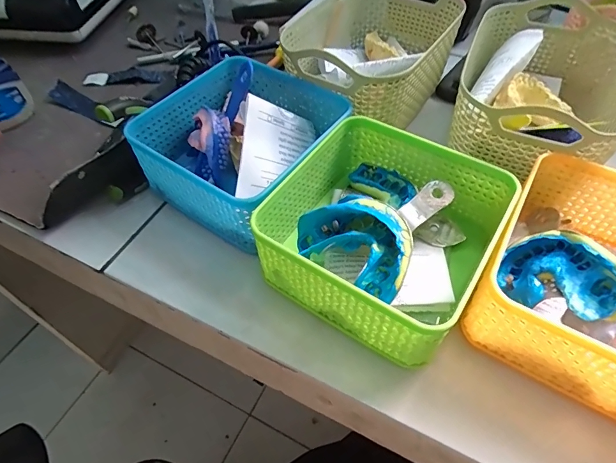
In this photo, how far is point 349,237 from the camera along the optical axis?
25.7 centimetres

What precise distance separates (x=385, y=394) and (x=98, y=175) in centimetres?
26.7

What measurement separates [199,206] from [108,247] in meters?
0.08

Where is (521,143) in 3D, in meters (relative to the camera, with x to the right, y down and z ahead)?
(0.147, -0.060, 0.277)

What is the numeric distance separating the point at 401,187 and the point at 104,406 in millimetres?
1000

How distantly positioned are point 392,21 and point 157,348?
2.985 ft

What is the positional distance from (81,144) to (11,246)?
4.61 inches

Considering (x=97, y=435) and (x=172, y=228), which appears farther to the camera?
(x=97, y=435)

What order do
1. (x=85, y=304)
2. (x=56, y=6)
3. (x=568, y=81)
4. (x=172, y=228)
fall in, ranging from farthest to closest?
(x=85, y=304)
(x=56, y=6)
(x=568, y=81)
(x=172, y=228)

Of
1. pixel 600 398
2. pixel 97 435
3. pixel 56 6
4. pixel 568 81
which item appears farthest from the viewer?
pixel 97 435

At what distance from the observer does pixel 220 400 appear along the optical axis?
983 millimetres

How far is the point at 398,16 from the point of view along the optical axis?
41.3 centimetres

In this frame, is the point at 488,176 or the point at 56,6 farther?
the point at 56,6

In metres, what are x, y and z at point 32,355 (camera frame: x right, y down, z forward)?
(-0.736, 0.331, 1.079)

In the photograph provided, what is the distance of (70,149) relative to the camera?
388 mm

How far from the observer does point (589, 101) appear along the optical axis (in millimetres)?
359

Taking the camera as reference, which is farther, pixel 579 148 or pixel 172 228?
pixel 172 228

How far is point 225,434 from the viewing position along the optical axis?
951mm

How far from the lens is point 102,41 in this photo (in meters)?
0.48

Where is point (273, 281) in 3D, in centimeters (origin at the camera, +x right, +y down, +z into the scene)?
(-2.3, 3.4, 27.5)

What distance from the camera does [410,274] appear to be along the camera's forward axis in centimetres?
26.5

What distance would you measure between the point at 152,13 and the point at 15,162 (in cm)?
31.0

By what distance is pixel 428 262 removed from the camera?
0.28m
